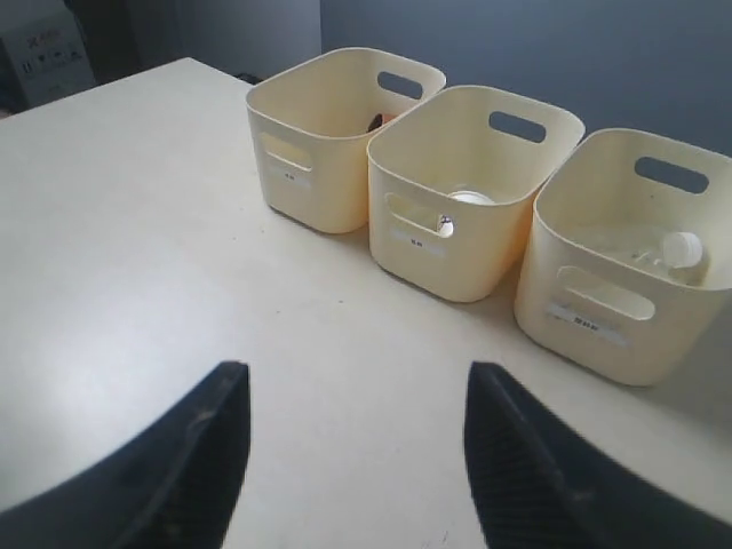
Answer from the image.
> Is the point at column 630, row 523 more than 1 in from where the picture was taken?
yes
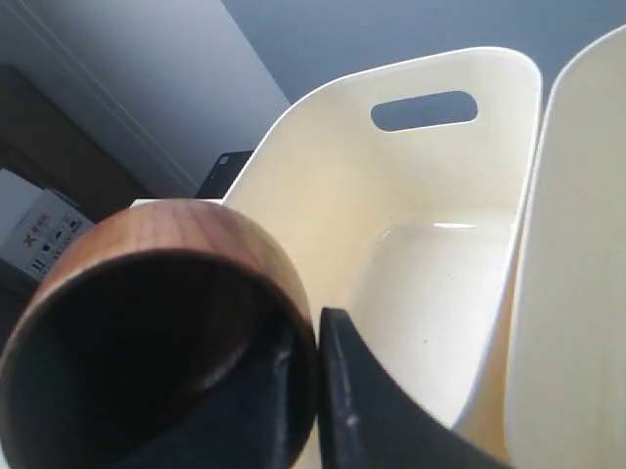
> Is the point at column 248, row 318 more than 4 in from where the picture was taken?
yes
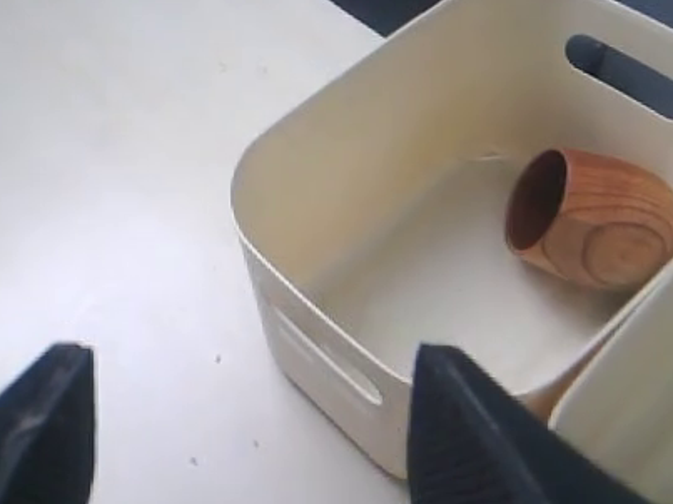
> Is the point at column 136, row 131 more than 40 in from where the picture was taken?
no
